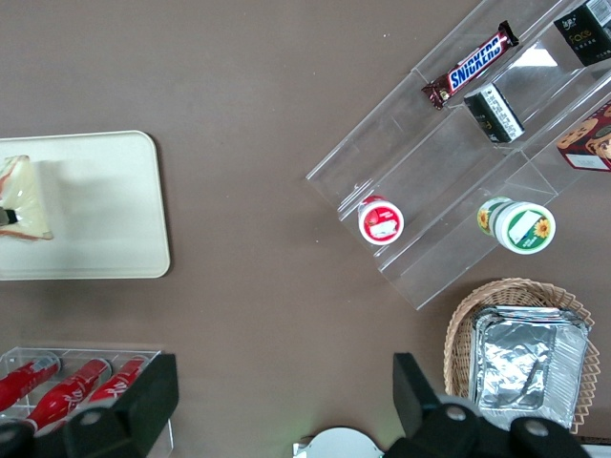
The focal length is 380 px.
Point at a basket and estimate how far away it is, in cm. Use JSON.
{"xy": [510, 291], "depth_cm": 60.3}
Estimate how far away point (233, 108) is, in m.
0.58
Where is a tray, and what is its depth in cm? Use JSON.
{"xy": [98, 178], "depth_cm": 62.5}
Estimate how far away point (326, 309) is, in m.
0.64
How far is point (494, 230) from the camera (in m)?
0.39
